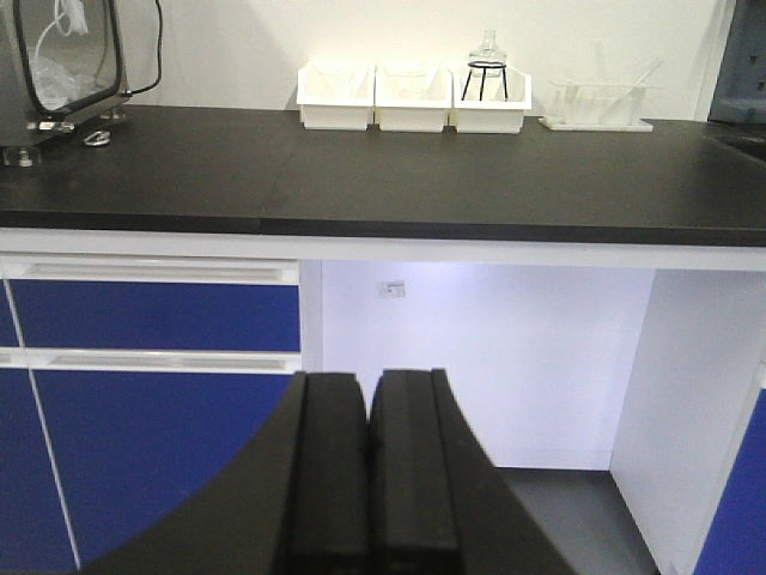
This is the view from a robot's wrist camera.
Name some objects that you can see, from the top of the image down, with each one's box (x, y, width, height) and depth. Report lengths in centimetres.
- glass flask: [468, 30, 39, 47]; 118.1 cm
- white plastic bin: [297, 60, 78, 71]; 120.2 cm
- white plastic bin: [375, 65, 77, 67]; 118.5 cm
- white plastic bin: [450, 67, 81, 67]; 117.3 cm
- white plastic bin: [541, 81, 112, 51]; 124.0 cm
- small metal object: [101, 107, 26, 18]; 122.4 cm
- small metal object: [37, 120, 38, 13]; 91.9 cm
- small metal object: [83, 129, 28, 18]; 105.1 cm
- blue drawer cabinet: [11, 279, 288, 72]; 80.5 cm
- white power outlet: [377, 280, 29, 18]; 118.1 cm
- blue drawer cabinet: [0, 369, 75, 202]; 97.5 cm
- blue drawer cabinet: [36, 370, 252, 193]; 89.6 cm

